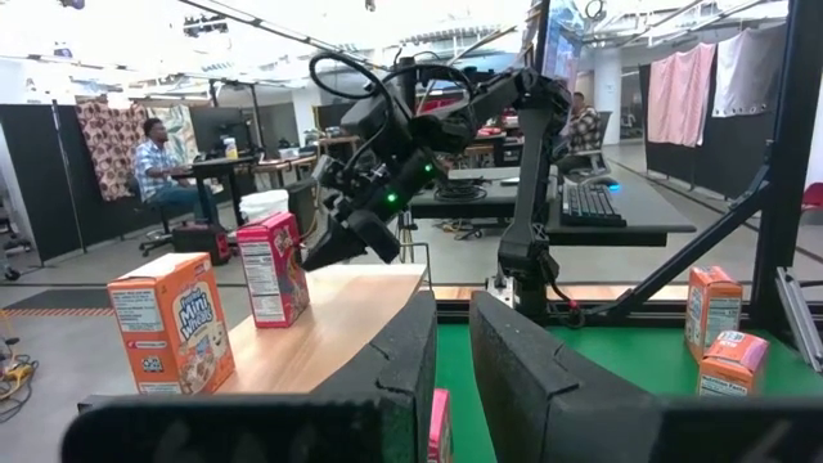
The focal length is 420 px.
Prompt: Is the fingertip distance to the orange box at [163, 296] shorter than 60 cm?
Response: yes

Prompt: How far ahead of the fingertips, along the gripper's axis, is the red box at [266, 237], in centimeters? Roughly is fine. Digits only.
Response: 33

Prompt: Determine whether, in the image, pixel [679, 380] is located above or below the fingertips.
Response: below

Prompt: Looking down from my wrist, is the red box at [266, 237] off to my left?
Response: yes

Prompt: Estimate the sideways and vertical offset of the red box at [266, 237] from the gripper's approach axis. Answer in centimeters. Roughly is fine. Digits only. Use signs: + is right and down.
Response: [-17, 10]

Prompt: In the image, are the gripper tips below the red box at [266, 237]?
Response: yes

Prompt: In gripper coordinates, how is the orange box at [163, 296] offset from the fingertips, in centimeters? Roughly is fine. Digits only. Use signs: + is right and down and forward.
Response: [-21, 10, 19]

